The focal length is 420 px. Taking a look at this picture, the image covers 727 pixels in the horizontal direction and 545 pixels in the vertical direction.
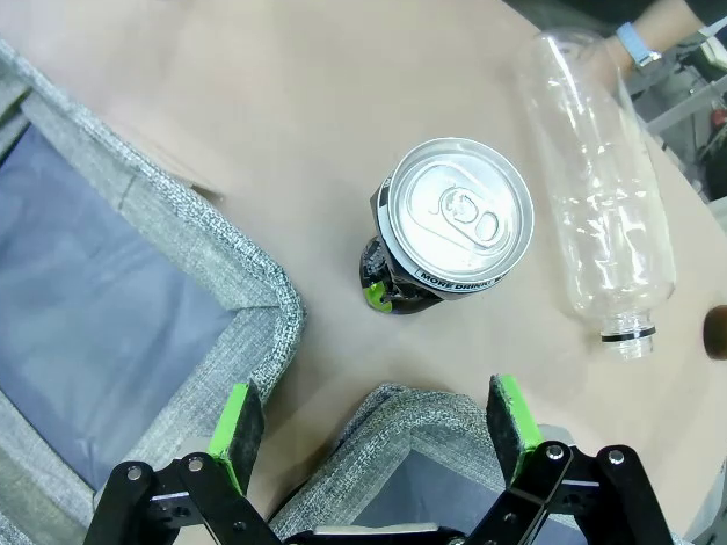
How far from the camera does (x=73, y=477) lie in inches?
7.86

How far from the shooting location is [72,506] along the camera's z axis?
18.8cm

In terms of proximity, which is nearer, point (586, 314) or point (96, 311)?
point (96, 311)

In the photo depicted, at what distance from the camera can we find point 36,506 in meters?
0.168

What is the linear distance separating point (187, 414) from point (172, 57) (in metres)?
0.252

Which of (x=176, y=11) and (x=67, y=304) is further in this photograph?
(x=176, y=11)

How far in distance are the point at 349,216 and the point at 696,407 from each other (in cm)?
36.0

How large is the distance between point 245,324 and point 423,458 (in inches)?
5.35

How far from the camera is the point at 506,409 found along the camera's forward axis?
4.67 inches

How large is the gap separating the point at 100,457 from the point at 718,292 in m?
0.538

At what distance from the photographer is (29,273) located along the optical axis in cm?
21.8

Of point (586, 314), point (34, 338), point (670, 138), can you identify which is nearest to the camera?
point (34, 338)

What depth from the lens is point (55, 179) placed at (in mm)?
229

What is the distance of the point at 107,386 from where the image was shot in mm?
219

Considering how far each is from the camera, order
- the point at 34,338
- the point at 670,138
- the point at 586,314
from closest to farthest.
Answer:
the point at 34,338 < the point at 586,314 < the point at 670,138

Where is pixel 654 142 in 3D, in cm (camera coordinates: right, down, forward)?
(27.8, -12.6, 32.2)

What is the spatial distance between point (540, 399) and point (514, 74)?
0.256 m

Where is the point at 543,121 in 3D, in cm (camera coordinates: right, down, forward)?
(13.5, -11.4, 28.2)

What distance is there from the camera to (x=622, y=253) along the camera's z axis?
0.237 meters

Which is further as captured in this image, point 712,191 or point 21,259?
point 712,191

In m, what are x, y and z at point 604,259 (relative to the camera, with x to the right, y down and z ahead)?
(0.158, -0.009, 0.245)

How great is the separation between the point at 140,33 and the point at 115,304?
0.216 metres

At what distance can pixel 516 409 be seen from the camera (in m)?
0.116
